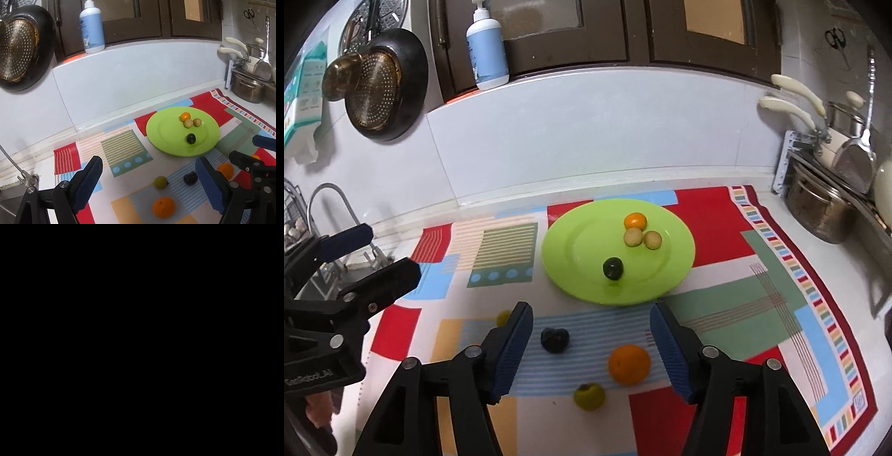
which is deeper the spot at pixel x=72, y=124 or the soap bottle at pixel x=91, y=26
The spot at pixel x=72, y=124
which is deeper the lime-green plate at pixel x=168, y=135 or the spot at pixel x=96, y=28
The lime-green plate at pixel x=168, y=135
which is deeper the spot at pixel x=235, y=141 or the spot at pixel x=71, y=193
The spot at pixel x=235, y=141
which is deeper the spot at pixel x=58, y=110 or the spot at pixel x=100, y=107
The spot at pixel x=100, y=107
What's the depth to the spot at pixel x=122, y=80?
Approx. 0.374 m
